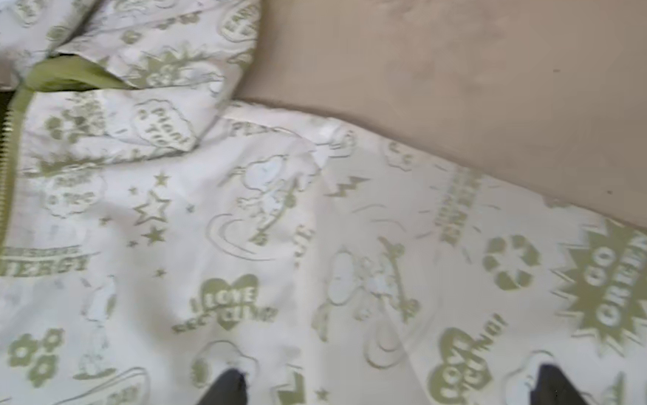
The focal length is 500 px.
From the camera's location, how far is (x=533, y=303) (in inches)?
10.77

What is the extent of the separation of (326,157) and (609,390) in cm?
20.0

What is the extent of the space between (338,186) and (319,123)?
4.4 cm

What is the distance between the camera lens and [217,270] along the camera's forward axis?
32.2 cm

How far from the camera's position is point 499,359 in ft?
0.876

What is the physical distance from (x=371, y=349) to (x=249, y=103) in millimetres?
200

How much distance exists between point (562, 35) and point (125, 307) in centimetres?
33.9

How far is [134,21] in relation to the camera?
0.402 m

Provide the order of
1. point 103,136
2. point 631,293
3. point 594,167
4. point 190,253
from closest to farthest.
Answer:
point 631,293
point 594,167
point 190,253
point 103,136

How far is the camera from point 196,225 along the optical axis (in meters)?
0.344

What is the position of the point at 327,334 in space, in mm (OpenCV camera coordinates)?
(4, 65, 289)

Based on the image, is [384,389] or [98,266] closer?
[384,389]

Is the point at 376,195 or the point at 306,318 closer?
the point at 306,318

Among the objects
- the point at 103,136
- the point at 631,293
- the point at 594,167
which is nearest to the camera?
the point at 631,293

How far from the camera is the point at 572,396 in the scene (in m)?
0.085

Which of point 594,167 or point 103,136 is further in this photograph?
point 103,136

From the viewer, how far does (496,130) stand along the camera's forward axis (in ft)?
1.059

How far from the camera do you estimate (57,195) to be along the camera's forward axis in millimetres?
381

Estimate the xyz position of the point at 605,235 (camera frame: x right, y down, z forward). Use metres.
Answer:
(0.162, 0.018, 0.275)

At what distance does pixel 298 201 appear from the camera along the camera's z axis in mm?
332

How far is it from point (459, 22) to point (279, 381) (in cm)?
26.8

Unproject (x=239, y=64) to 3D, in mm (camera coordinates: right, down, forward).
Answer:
(-59, -93, 356)

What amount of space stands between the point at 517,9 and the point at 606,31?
68 mm
